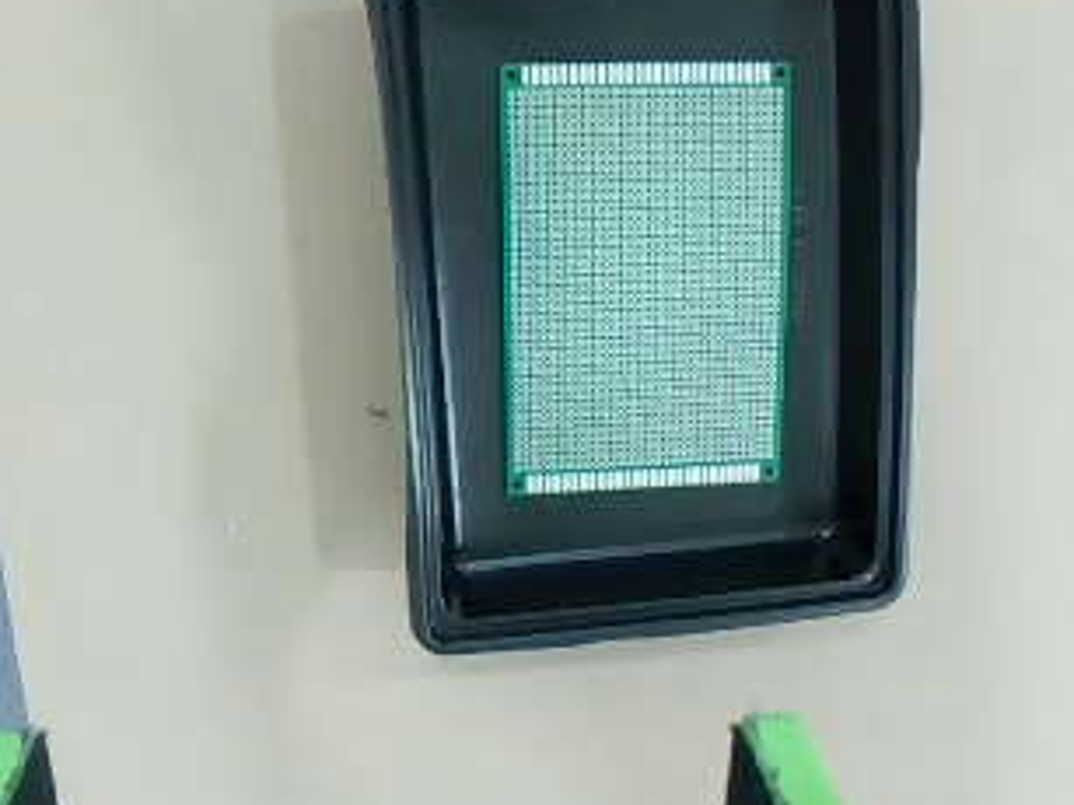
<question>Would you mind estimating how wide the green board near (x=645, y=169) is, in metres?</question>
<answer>0.079 m</answer>
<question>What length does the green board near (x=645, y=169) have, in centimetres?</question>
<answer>11.8 cm</answer>
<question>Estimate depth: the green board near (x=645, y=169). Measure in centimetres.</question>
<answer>33.0 cm</answer>
